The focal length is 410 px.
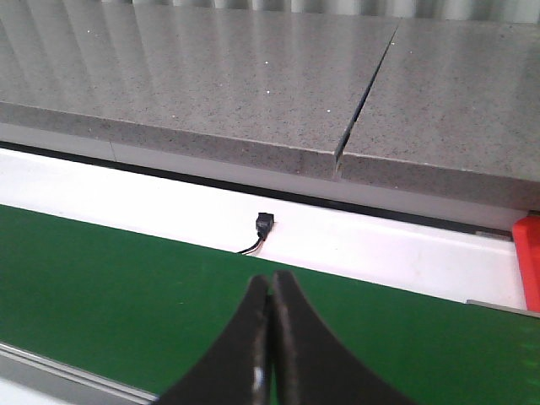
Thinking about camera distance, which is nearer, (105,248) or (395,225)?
(105,248)

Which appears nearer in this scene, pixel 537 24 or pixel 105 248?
pixel 105 248

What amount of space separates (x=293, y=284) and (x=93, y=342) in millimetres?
292

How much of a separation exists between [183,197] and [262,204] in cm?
11.8

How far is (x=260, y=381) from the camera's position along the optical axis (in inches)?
2.62

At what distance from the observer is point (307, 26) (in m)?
0.918

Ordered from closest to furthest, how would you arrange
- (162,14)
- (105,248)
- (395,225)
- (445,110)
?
(105,248) → (395,225) → (445,110) → (162,14)

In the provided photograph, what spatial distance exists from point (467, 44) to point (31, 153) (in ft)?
2.664

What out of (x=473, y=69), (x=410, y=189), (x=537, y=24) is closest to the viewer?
(x=410, y=189)

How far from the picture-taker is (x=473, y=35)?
32.55 inches

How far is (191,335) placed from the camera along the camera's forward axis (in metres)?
0.339

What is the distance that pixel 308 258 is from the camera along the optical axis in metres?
0.494

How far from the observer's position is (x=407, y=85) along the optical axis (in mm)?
645

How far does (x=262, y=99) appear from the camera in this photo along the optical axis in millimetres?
629

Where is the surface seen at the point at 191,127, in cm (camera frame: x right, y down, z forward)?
(-10.4, -8.9, 56.7)

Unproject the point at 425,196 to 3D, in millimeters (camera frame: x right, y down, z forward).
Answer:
(192, 4, 506)

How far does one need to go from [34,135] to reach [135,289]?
463 millimetres

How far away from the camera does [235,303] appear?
361 mm

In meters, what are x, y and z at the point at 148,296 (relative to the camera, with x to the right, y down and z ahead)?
(-0.107, 0.093, 0.373)

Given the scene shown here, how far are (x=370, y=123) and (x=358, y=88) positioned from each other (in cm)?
11.7

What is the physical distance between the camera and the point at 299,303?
9.4 centimetres

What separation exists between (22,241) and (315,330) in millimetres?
447

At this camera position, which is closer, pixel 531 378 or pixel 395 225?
pixel 531 378
